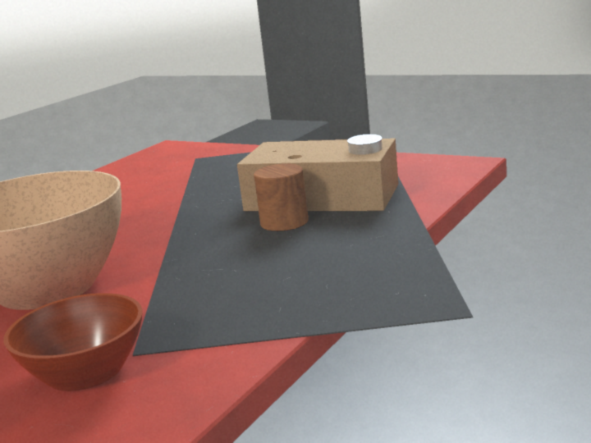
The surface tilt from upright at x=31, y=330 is 24 deg.
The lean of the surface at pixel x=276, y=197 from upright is 0 deg.
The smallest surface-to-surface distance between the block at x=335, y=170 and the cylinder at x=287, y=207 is 1 cm.
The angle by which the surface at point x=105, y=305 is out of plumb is 21 deg.
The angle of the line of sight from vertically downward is 70 deg.
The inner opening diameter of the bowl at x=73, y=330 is 10 cm.
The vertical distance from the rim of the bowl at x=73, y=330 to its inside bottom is 4 cm.
